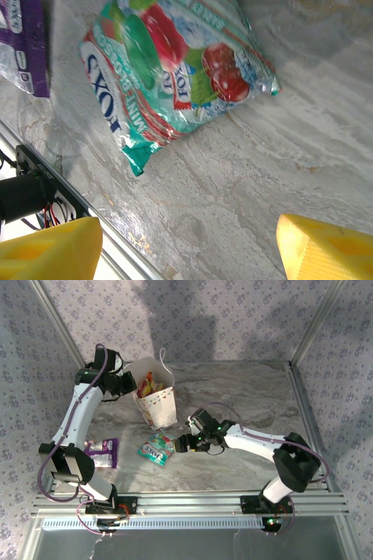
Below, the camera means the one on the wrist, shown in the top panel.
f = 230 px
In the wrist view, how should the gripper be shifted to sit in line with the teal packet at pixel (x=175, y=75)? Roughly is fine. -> Left: 0.01m; up: 0.05m
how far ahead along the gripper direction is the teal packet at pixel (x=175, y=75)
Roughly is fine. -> 0.08m
